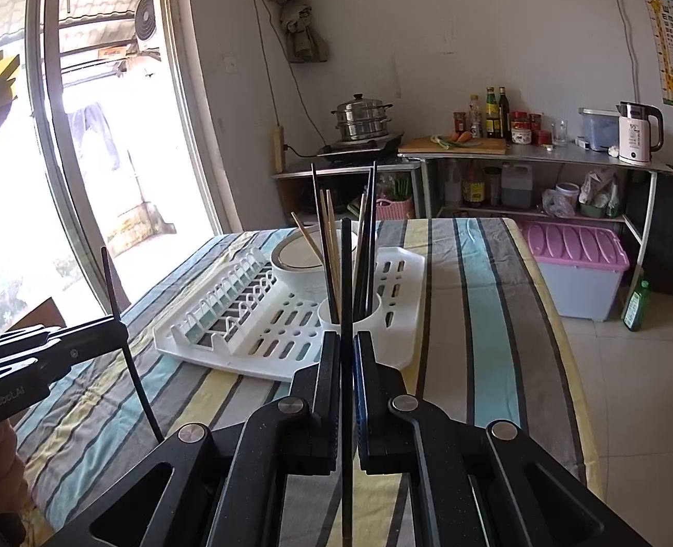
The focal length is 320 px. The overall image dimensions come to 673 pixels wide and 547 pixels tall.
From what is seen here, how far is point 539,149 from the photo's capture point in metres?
1.03

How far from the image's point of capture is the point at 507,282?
1.338 ft

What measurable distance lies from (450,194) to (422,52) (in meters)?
0.76

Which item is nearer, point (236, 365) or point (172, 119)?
point (236, 365)

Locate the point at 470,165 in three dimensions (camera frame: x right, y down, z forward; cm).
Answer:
(63.1, -50.1, 134.1)

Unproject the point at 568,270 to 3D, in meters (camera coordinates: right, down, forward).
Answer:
(0.926, -0.003, 1.028)

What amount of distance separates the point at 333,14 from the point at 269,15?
35.6 centimetres

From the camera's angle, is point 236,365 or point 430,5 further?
point 430,5

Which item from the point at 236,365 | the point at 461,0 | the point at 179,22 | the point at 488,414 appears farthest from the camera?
the point at 461,0

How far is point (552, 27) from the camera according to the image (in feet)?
2.90

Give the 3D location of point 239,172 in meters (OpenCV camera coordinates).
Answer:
(-0.436, -0.449, 1.335)

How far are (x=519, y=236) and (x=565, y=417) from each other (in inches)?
14.91

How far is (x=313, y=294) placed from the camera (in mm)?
413

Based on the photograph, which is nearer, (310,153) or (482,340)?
(482,340)

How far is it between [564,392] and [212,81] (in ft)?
4.84

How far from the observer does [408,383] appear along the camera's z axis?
1.004 feet

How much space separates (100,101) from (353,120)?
2429mm

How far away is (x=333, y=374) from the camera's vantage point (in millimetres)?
92

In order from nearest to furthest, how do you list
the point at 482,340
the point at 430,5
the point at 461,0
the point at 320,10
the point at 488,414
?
the point at 488,414 → the point at 482,340 → the point at 461,0 → the point at 430,5 → the point at 320,10

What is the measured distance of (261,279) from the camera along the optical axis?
1.800ft

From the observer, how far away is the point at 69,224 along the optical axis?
81.1 centimetres

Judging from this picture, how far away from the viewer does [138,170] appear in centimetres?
278.3

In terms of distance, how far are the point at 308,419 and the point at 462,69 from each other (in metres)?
1.67
